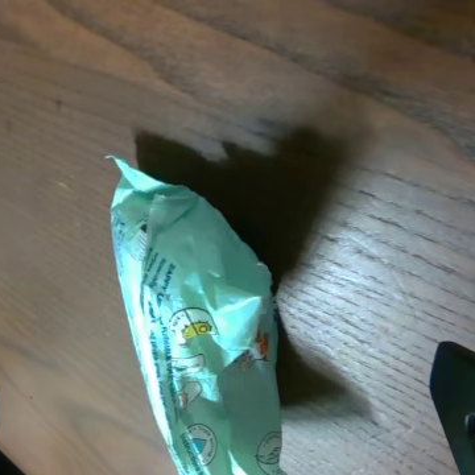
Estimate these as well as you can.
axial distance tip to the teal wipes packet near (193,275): 3.2 cm
